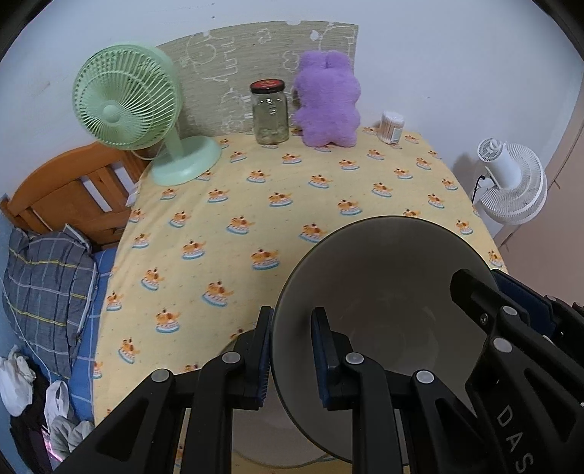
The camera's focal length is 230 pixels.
closest between the paler dish @ (266, 436) and point (322, 205) = The paler dish @ (266, 436).
estimated 3D distance, point (339, 182) to the paler dish @ (266, 436) = 41 centimeters.
distance camera to point (318, 358) = 8 centimeters.
point (351, 81) distance from viewpoint = 40 centimeters.
point (285, 100) z distance from camera = 43 centimeters.
point (462, 202) distance from lens = 39 centimeters.
